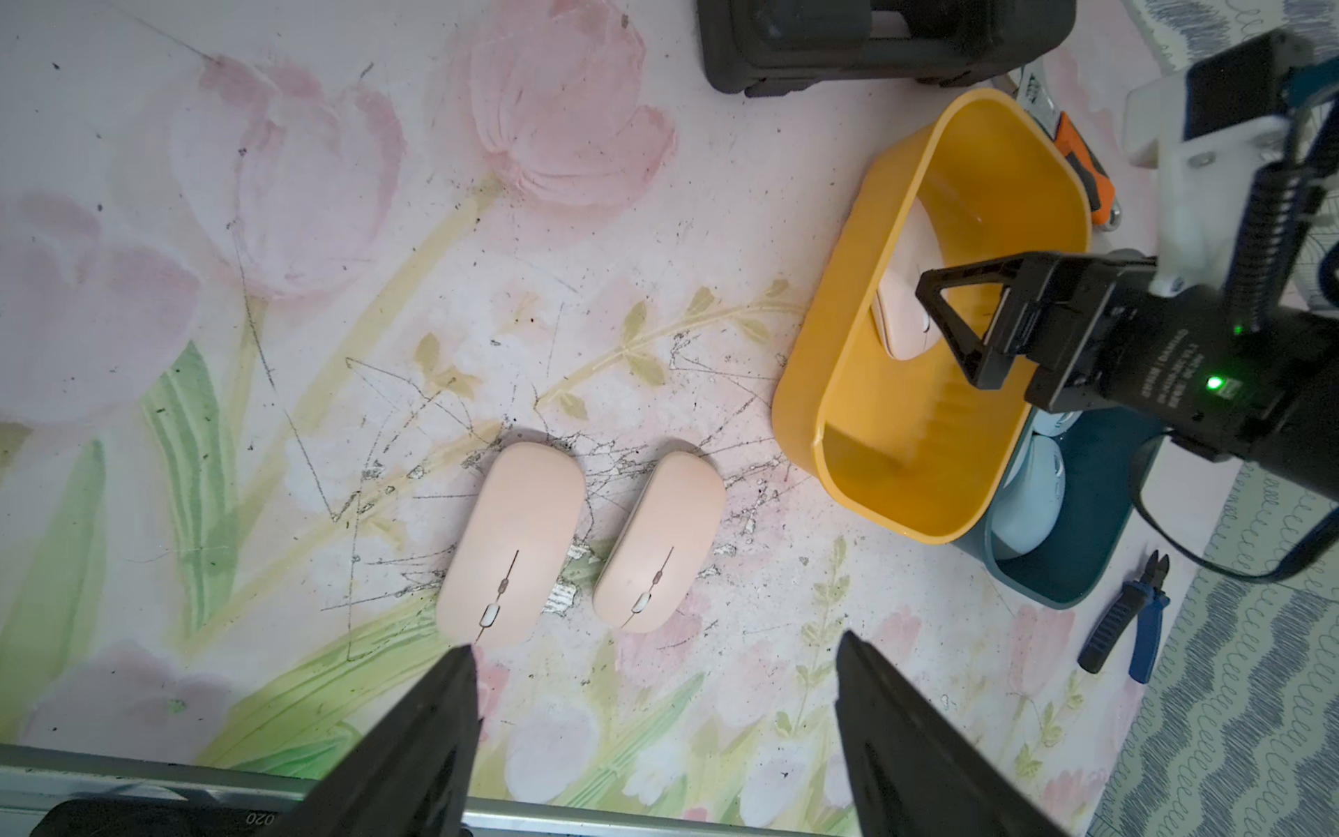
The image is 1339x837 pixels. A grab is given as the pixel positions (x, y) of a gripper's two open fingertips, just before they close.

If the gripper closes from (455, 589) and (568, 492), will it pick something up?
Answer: No

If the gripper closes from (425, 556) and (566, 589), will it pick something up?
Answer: Yes

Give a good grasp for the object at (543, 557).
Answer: [[443, 520], [576, 558]]

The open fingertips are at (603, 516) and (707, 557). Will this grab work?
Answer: Yes

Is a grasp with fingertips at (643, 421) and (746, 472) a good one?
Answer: No

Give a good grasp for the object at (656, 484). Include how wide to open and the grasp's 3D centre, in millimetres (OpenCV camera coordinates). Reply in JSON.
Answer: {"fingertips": [[604, 516], [727, 483]], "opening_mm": 84, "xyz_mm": [5, 54, 298]}

